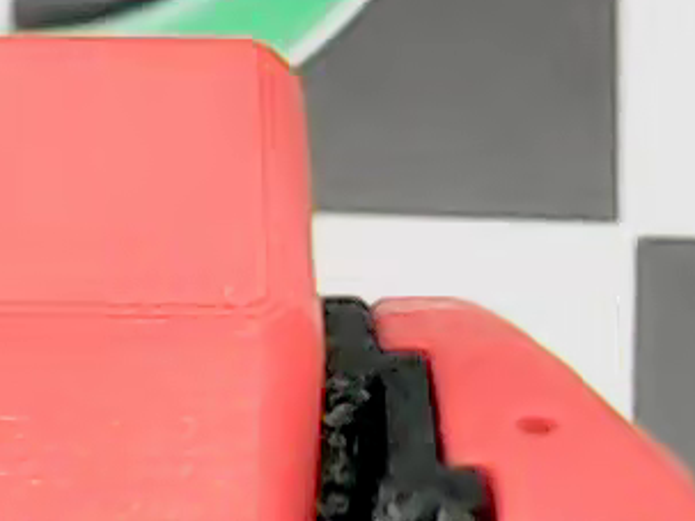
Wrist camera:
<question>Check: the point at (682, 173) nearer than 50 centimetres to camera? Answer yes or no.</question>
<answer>yes</answer>
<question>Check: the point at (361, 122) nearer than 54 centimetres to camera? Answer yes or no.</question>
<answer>yes</answer>
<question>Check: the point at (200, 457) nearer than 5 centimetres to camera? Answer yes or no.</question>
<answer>no</answer>
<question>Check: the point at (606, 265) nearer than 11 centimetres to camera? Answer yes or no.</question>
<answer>no</answer>
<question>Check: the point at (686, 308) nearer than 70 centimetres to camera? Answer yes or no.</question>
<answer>yes</answer>
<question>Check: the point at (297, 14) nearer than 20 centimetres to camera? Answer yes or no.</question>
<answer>no</answer>
